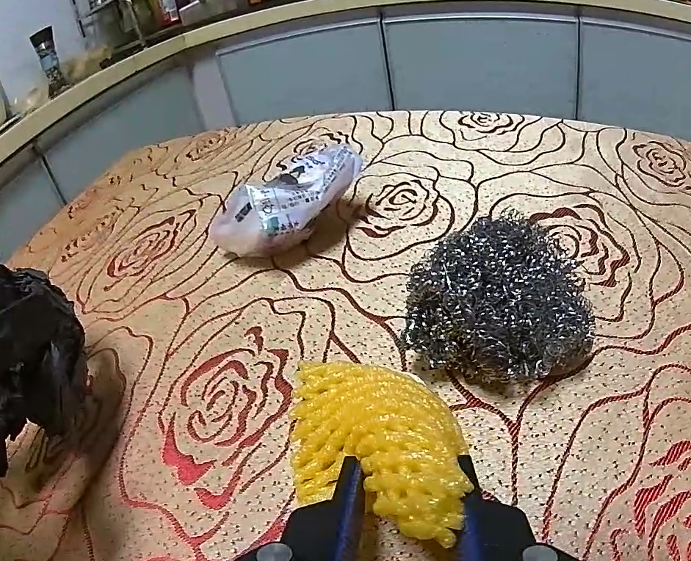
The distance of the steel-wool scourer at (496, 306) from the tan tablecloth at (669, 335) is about 8 cm.
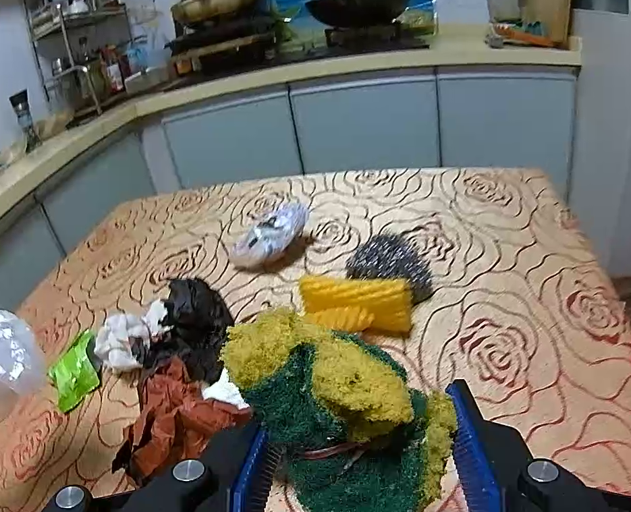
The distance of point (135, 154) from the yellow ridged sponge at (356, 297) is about 101 cm.
